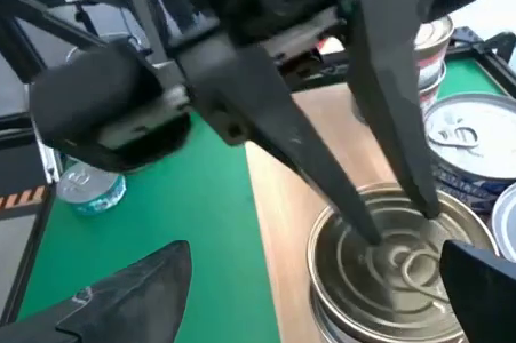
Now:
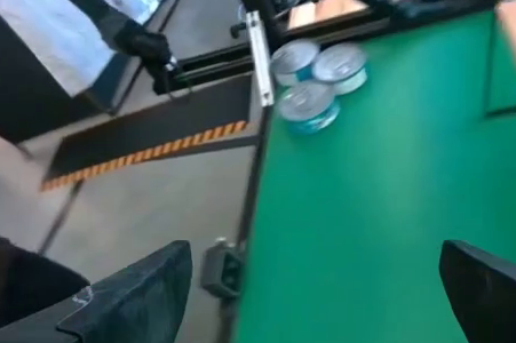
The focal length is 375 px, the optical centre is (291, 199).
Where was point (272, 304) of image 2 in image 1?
out of view
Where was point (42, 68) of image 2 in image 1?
out of view
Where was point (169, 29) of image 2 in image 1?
out of view
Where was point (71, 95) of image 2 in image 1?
out of view
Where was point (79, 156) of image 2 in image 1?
out of view
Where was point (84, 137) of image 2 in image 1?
out of view
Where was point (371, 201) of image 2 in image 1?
hidden
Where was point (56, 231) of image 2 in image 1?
out of view
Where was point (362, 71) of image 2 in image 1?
hidden
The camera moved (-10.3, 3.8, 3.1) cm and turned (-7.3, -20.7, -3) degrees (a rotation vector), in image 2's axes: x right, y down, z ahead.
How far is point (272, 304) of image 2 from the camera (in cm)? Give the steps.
Same point in image 1: out of view, so can't triangulate
Depth by eye: about 42.6 cm
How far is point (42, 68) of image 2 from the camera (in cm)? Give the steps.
Same point in image 1: out of view, so can't triangulate
Depth by eye: about 225.9 cm
